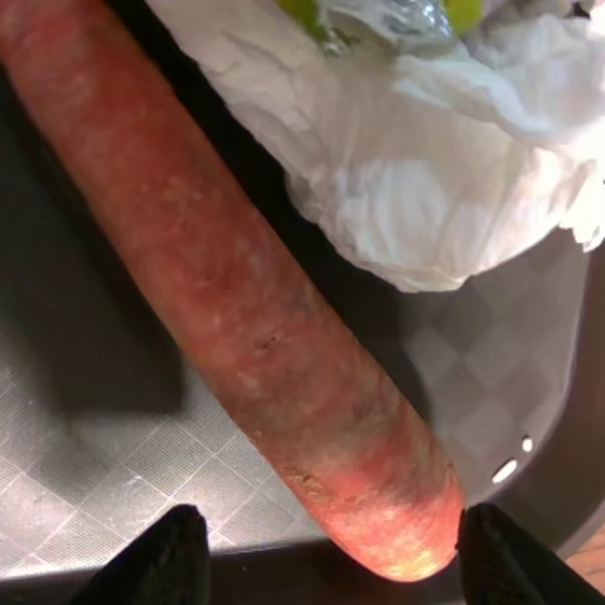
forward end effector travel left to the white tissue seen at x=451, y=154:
15 mm
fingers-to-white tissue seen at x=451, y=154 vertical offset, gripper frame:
57 mm up
